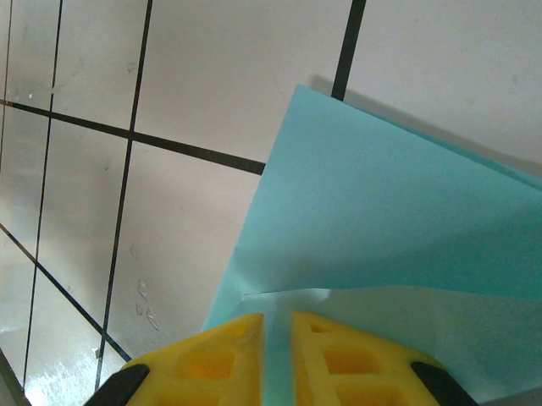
closer one (the spot at (312, 57), the spot at (420, 341)) = the spot at (420, 341)
proximity winner the spot at (144, 182) vs the spot at (534, 239) = the spot at (534, 239)
the spot at (312, 57)–the spot at (144, 182) distance = 89 millimeters
nearer item, the spot at (179, 256) vs the spot at (243, 292) = the spot at (243, 292)
sensor-to-spot at (496, 96) distance = 67 millimeters
